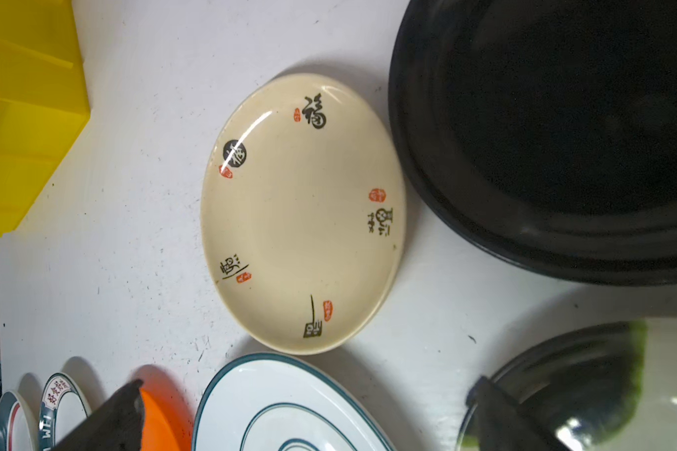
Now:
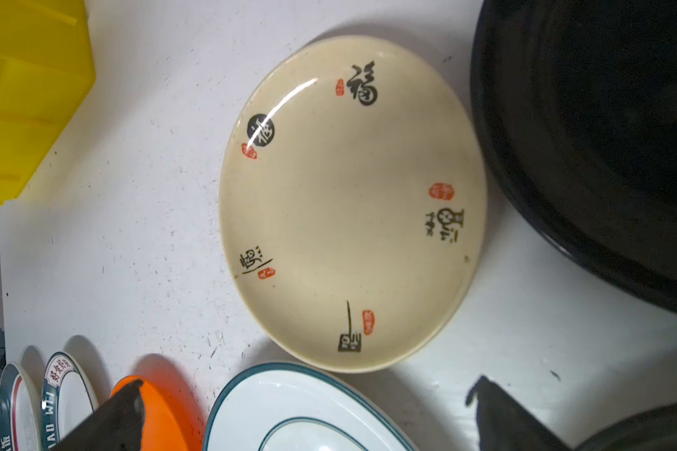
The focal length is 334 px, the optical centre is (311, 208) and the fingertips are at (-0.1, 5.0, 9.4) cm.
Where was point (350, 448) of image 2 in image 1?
[319, 425]
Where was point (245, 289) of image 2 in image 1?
[225, 292]
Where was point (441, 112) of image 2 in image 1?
[371, 132]
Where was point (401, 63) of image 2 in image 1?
[341, 94]
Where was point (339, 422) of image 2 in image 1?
[310, 402]
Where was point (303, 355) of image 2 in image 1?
[275, 344]
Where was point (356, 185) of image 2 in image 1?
[313, 195]
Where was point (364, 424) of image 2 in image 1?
[330, 401]
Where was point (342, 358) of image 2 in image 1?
[306, 343]
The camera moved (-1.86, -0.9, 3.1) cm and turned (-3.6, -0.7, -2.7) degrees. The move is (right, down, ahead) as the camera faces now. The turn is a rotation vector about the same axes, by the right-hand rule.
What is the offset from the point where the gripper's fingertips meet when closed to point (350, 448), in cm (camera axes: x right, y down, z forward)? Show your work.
Same point in image 1: (319, 425)
Lens distortion: small
Without the rotation = (319, 425) rotated by (3.6, 0.7, 2.7) degrees = (313, 397)
Parallax in y = 397 - 448 = -51 px
Pixels from centre = 397 - 208 = 189 px
Depth = (focal length × move down - pixels from centre × move ahead) / parallax = (334 × (-0.9) - 189 × 3.1) / (-51) = (-300.6 - 585.9) / (-51) = -886.5 / (-51) = 17.4 cm
Right of the camera ≈ 2.1 cm
Down from the camera ≈ 11.7 cm
Offset = (right, down, depth) - fingertips = (2.1, 11.7, 17.4) - (-0.1, 5.0, 9.4) = (2.2, 6.7, 8.0) cm
Is that point where the fingertips would close? no
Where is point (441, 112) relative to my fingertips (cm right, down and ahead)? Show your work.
Same point in image 1: (371, 132)
Lens distortion: small
Without the rotation = (371, 132) rotated by (3.6, 0.7, 2.7) degrees = (380, 112)
Parallax in x = 380 - 441 = -61 px
Pixels from centre = 380 - 311 = 69 px
Depth = (focal length × move right - pixels from centre × move ahead) / parallax = (334 × (-1.86) - 69 × 3.1) / (-61) = (-621.24 - 213.9) / (-61) = -835.14 / (-61) = 13.7 cm
Right of the camera ≈ 5.3 cm
Down from the camera ≈ -3.7 cm
Offset = (right, down, depth) - fingertips = (5.3, -3.7, 13.7) - (-0.1, 5.0, 9.4) = (5.4, -8.7, 4.3) cm
Is that point where the fingertips would close? no
